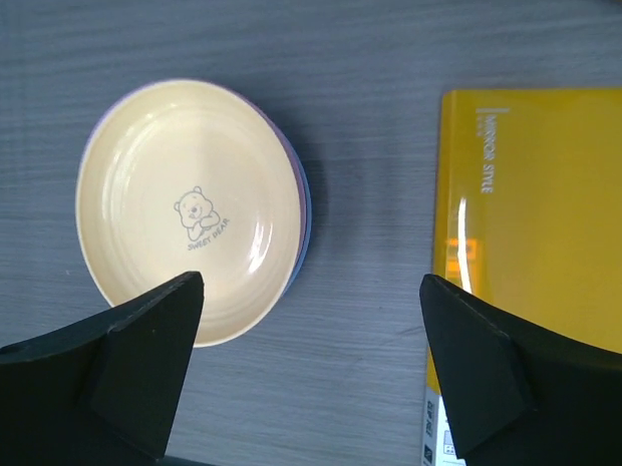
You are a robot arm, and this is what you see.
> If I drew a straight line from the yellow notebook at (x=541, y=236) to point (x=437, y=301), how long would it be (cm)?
About 17.7 centimetres.
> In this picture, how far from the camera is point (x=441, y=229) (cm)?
28.6 centimetres.
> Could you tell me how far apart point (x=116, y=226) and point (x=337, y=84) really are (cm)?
Close to 21.9 centimetres.
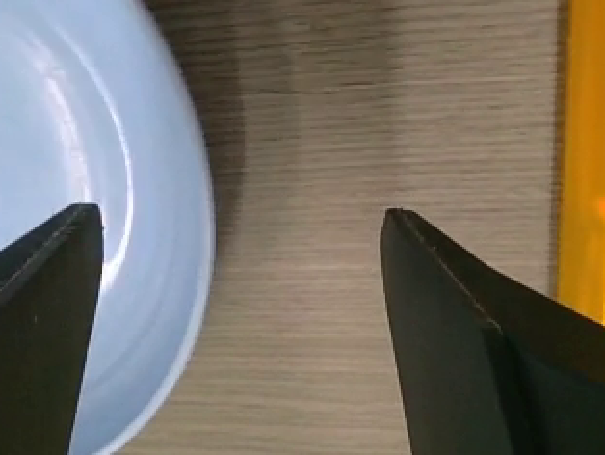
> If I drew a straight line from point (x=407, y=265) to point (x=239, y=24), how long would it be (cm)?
About 9.2 centimetres.
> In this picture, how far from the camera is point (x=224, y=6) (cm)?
19.2 centimetres.
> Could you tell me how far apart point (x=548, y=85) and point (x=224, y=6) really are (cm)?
Close to 8.5 centimetres.
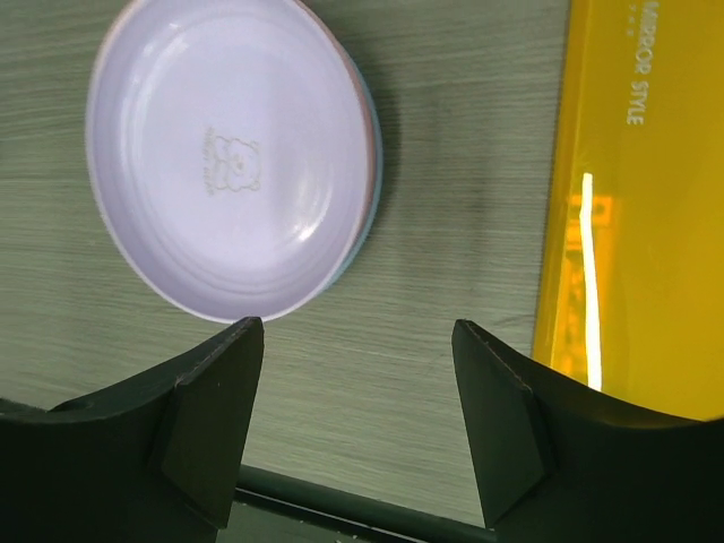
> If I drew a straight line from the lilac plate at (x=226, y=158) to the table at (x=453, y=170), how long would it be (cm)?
About 14.4 centimetres.
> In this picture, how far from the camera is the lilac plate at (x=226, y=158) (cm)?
28.5 centimetres.
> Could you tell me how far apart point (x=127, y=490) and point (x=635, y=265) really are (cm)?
Close to 23.4 centimetres.
